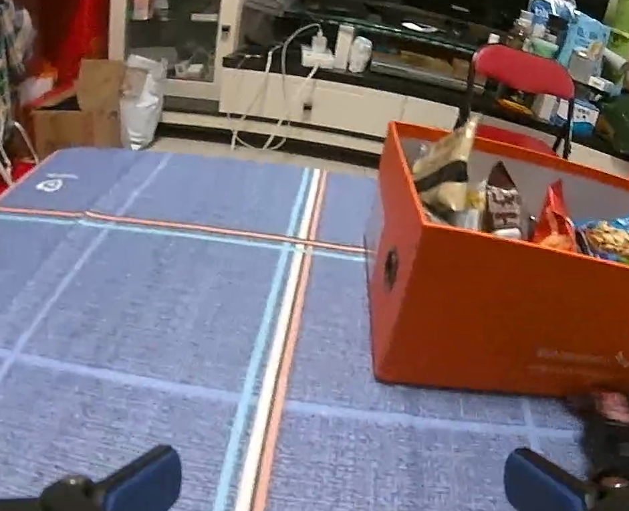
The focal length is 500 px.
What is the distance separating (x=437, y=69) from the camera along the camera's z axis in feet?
4.99

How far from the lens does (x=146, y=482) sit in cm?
10.9

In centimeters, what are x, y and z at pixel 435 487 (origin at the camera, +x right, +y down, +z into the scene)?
(6.0, 11.4, 22.3)

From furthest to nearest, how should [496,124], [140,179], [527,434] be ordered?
[496,124] > [140,179] > [527,434]

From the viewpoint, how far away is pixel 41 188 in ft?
1.44

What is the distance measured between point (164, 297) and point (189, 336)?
0.138 feet

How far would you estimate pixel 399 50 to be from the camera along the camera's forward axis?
1.54 meters

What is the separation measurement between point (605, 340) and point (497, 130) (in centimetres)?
116.5

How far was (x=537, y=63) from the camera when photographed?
47.06 inches

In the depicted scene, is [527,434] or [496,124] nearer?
[527,434]

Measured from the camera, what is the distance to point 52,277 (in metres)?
0.33

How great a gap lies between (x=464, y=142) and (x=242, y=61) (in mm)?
1362

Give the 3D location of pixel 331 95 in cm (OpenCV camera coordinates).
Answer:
(4.7, -49.3, 147.5)

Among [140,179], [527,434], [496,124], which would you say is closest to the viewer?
[527,434]

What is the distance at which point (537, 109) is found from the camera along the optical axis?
1.48 m

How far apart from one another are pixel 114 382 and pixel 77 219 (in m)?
0.20

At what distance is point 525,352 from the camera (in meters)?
0.26

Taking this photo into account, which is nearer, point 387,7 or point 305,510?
point 305,510

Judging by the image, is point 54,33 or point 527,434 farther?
point 54,33

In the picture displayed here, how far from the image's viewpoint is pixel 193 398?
25.4cm

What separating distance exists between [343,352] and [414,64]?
4.686ft

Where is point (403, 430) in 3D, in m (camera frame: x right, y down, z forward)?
(0.047, 0.093, 0.252)

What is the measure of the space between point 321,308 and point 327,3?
1549mm
